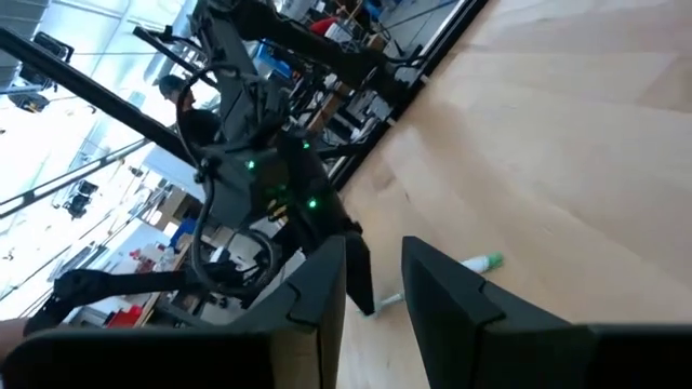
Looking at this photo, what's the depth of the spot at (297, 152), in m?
0.373
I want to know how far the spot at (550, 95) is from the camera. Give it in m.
0.354
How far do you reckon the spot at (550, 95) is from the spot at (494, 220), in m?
0.148
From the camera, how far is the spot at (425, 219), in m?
0.423
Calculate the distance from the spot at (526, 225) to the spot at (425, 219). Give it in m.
0.144
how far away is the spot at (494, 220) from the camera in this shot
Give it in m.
0.321
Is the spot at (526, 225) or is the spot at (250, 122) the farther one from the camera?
spot at (250, 122)
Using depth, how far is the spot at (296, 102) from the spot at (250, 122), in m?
3.126
